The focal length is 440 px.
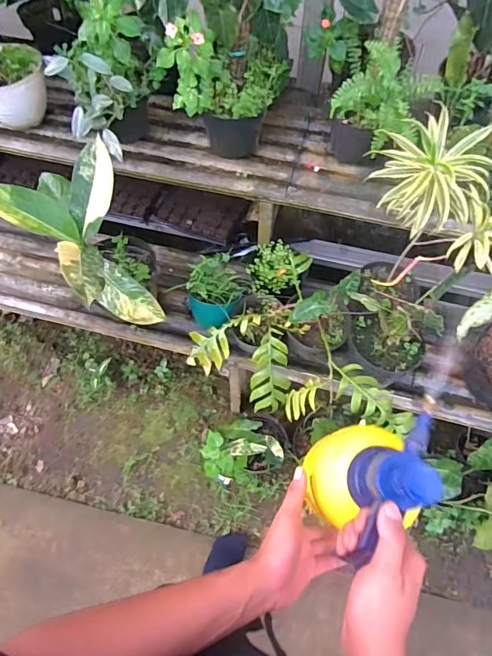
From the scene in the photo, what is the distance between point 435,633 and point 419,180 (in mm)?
1236

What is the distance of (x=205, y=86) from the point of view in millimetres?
1027

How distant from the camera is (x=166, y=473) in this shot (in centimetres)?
154.3

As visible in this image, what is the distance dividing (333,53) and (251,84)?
0.217 m

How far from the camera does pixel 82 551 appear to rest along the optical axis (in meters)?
1.396

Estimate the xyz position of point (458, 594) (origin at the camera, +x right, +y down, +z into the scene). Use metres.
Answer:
(0.628, 0.786, 1.286)

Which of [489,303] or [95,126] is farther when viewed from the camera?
[95,126]

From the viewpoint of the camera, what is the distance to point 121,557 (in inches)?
54.98

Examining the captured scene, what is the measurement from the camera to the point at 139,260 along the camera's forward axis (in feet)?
4.065

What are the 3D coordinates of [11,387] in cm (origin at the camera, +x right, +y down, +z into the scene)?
(-90.4, 23.0, 168.0)

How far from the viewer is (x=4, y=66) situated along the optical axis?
1.170m

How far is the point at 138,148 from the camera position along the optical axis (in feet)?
3.988

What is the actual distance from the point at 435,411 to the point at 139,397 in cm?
102.4

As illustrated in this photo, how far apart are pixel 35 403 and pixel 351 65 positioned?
60.16 inches

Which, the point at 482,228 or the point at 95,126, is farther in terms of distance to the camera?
the point at 95,126

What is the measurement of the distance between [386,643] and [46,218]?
1.085 m

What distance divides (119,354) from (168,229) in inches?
23.45

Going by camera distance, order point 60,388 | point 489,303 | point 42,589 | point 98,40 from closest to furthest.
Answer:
1. point 489,303
2. point 98,40
3. point 42,589
4. point 60,388

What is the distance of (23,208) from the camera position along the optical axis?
1.022 meters

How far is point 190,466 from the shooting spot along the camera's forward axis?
1.566m

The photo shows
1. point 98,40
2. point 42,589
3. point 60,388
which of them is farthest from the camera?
point 60,388

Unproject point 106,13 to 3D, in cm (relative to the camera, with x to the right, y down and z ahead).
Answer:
(-31.7, -71.4, 98.9)

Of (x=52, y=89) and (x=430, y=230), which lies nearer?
(x=430, y=230)
